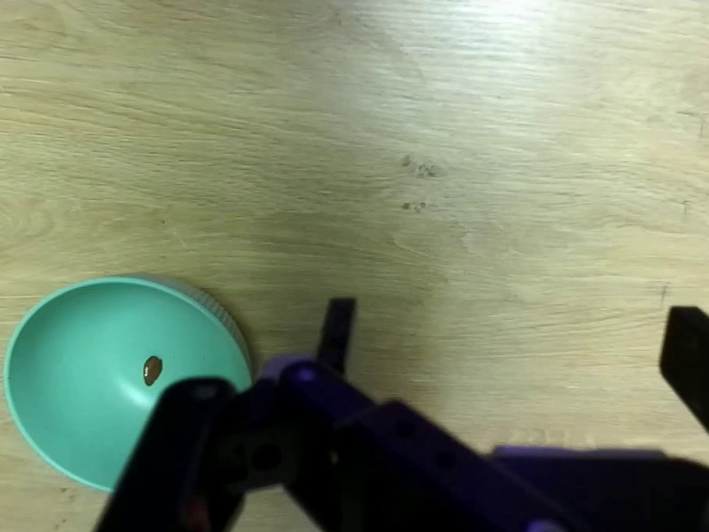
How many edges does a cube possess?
Twelve edges
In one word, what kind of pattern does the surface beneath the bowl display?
Woodgrain
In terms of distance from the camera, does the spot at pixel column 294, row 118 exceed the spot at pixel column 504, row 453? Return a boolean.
true
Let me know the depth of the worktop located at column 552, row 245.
Estimated at 16.0 inches.
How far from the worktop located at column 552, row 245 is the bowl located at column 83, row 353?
Best guess: 13.5 inches.
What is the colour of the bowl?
Turquoise green
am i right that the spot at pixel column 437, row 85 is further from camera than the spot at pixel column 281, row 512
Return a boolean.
false
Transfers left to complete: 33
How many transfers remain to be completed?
There are 33 transfers left to complete.
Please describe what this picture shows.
A bowl containing a small brown item rests on a light wooden surface, with dark parts of a gripper visible in the foreground.
